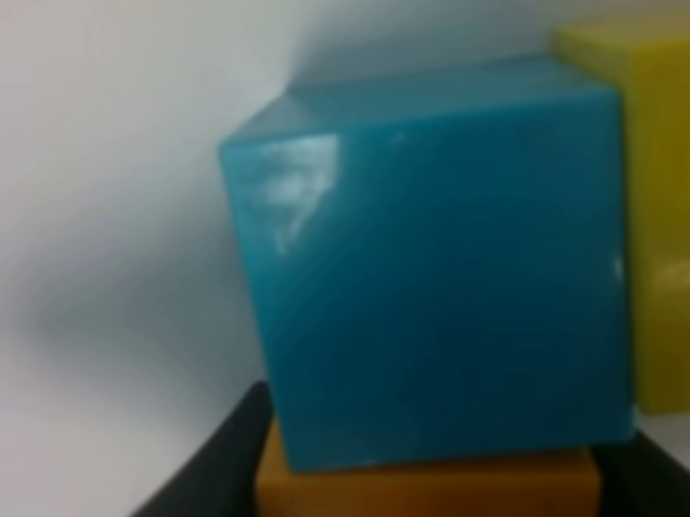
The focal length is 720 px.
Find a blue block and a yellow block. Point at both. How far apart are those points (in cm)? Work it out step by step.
Blue block: at (428, 217), depth ≈ 7.4 cm
Yellow block: at (689, 69), depth ≈ 6.9 cm
Difference in the image plane ≈ 2.8 cm
Depth difference = 7.4 − 6.9 = 0.5 cm
Total distance = √(difference in the image plane² + depth difference²) = √(2.8² + 0.5²) = 2.8 cm
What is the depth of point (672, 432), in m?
0.120
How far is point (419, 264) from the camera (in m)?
0.075
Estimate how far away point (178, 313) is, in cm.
12.2
